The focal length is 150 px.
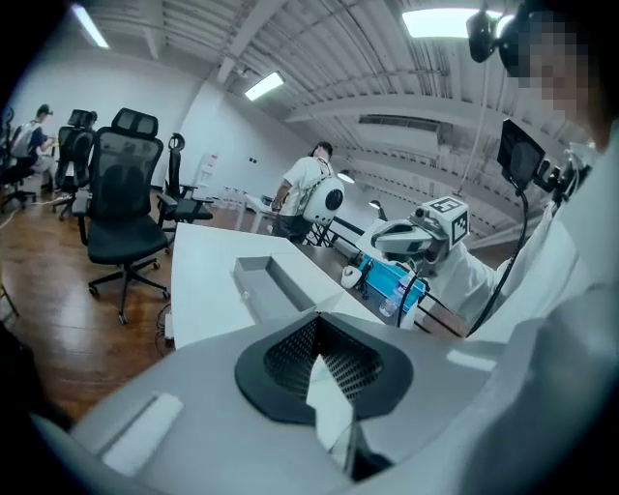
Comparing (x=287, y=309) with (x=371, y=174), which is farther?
(x=371, y=174)

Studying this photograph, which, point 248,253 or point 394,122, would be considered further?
point 394,122

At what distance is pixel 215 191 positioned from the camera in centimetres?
296.5

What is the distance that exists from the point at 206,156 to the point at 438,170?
5125 mm

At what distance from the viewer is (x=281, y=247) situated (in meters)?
0.763

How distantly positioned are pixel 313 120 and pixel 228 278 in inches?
159.50

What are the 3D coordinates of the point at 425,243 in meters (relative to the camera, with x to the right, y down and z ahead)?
(0.194, -0.004, 0.214)

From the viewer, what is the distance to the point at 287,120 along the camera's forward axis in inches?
115.93

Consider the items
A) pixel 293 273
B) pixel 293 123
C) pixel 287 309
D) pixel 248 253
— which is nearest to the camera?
pixel 287 309

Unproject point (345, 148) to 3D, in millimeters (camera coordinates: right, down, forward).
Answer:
(964, -2785, 3662)

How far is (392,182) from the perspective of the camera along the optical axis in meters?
4.001

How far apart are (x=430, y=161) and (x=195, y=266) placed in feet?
13.022

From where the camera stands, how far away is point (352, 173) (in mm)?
4619

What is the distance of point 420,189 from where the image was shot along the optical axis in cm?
354.9

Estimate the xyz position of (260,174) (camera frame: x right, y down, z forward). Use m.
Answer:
(-1.368, -1.903, 3.549)

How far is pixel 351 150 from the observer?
3566 millimetres

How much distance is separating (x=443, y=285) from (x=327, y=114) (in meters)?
3.231

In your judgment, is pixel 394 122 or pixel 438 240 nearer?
pixel 438 240

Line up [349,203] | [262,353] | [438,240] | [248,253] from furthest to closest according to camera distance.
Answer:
[349,203]
[248,253]
[438,240]
[262,353]

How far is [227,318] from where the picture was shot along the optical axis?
0.911 feet

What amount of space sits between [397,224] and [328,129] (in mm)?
4045

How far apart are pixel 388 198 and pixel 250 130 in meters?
4.446

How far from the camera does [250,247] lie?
0.612m
